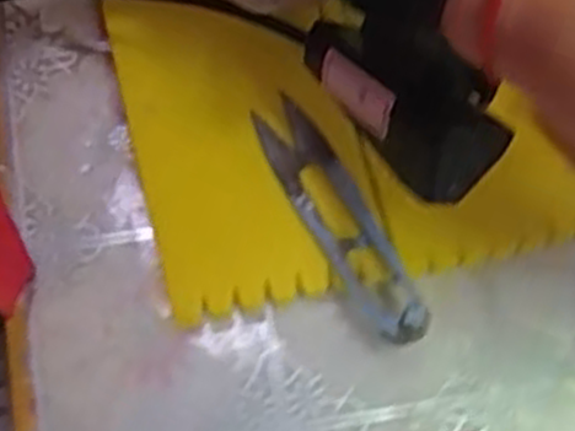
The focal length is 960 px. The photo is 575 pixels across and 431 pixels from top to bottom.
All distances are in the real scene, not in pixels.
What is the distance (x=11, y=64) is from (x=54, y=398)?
0.135m

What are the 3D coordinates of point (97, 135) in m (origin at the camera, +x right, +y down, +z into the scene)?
(-0.072, -0.030, 0.368)

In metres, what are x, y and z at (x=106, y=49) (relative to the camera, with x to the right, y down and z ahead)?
(-0.071, -0.065, 0.383)

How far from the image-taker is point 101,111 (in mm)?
373

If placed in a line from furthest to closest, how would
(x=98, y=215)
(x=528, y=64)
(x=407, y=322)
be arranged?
(x=98, y=215), (x=407, y=322), (x=528, y=64)

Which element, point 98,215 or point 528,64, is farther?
point 98,215

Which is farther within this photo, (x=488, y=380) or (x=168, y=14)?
(x=168, y=14)

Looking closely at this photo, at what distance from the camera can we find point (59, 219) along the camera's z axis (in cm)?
35.6

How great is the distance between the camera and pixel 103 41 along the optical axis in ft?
1.261

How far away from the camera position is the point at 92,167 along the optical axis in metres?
0.362

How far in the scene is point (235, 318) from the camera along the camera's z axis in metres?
0.340

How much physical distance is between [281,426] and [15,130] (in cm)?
15.3

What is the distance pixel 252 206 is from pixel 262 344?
2.00 inches

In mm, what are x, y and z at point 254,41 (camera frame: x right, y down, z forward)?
(-12, -66, 369)

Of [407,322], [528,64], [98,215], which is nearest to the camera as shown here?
[528,64]

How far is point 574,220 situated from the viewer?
344mm

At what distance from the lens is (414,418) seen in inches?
13.00

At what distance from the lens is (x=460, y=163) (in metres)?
0.287

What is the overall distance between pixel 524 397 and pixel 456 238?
0.061m

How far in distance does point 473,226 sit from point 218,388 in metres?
0.107

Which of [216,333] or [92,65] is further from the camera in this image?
[92,65]

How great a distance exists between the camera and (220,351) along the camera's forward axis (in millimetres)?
337

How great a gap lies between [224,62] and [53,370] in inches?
5.15
